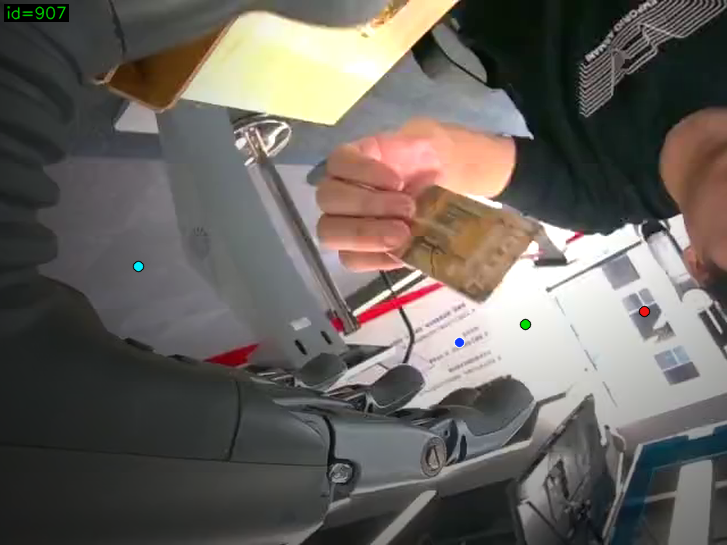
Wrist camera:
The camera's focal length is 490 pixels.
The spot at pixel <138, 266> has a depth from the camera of 2.75 metres.
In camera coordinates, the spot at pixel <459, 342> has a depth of 5.99 metres.
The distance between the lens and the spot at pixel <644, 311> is 5.41 metres.
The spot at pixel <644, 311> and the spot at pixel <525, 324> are 1.34 metres apart.
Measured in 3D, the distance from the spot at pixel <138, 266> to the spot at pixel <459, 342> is 4.14 metres.
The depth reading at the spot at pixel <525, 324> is 5.63 metres.
